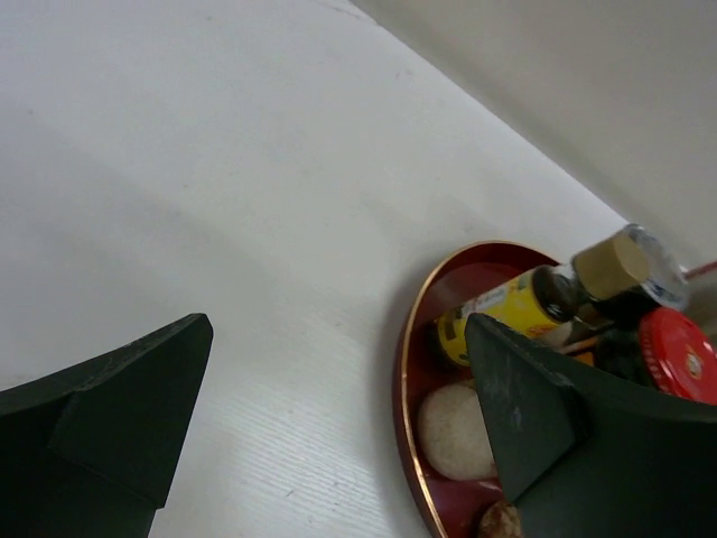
Compared with the spot at pixel (671, 358), the spot at pixel (502, 110) is farther from the lens by 32.3cm.
Between the spot at pixel (31, 173) and the spot at pixel (605, 96), the nearer to the camera turns out to be the spot at pixel (31, 173).
In camera coordinates, the spot at pixel (601, 135) has a depth of 54.7cm.
From the viewpoint of this photo, the spot at pixel (74, 144) is 27.0cm away.
From the lens, the spot at pixel (320, 476) is about 25.5cm away.
The segment joining the spot at pixel (601, 135) and the spot at pixel (320, 476) has a length of 53.3cm.
